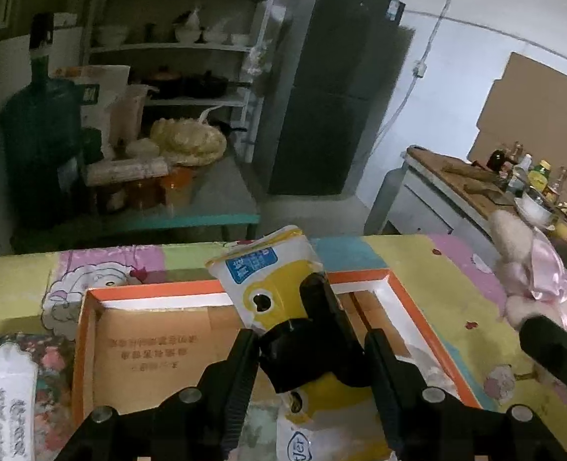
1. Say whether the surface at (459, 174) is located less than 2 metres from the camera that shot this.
yes
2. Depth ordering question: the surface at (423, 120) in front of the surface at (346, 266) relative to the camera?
no
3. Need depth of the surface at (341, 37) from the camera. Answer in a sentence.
Along the camera's viewing axis, the surface at (341, 37) is 1.486 metres out.
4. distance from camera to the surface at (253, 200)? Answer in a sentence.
The distance between the lens and the surface at (253, 200) is 0.993 metres.
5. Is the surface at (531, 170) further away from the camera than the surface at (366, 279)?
yes
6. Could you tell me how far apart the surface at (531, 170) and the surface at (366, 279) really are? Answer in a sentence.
The distance of the surface at (531, 170) from the surface at (366, 279) is about 1.233 metres.
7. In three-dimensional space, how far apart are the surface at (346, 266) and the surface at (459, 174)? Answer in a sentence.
The distance separating the surface at (346, 266) and the surface at (459, 174) is roughly 0.920 metres.
